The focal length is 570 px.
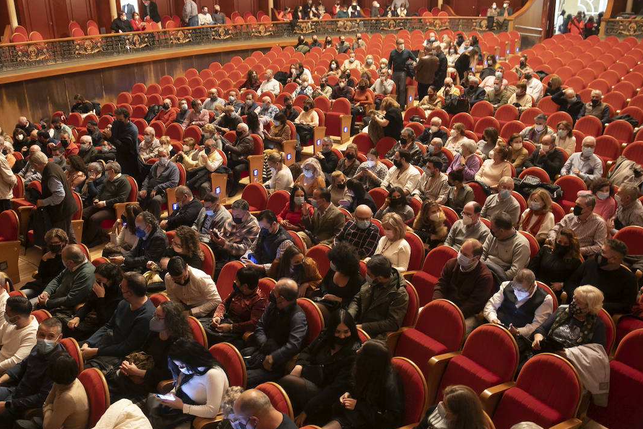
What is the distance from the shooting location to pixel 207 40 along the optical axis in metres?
17.2

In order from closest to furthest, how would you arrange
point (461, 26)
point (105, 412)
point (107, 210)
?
point (105, 412) → point (107, 210) → point (461, 26)

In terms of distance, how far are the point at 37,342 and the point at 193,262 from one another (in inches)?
64.4

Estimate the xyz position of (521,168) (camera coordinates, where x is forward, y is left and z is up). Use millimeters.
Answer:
(7309, -2519, 572)

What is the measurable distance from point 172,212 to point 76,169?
1729 millimetres

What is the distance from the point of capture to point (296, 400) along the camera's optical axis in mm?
3872

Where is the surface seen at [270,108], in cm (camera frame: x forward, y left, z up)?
(1029, 92, 191)

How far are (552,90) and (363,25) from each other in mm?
12277

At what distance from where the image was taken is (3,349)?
167 inches

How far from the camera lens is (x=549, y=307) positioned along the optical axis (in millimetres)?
4269

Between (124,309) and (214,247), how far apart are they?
1754 mm

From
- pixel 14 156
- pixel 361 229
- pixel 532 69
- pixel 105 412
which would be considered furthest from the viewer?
pixel 532 69

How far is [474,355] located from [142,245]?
133 inches

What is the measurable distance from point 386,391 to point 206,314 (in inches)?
76.8

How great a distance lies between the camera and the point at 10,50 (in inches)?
472

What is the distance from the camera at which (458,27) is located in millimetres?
20909

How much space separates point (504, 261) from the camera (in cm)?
507

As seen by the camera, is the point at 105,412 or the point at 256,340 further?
the point at 256,340

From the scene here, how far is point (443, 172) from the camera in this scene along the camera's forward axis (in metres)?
7.12

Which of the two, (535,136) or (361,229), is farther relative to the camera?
(535,136)

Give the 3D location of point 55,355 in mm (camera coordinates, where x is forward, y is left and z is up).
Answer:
(3453, 1637, -870)

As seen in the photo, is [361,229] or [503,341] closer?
[503,341]

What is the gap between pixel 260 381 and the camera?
403 cm
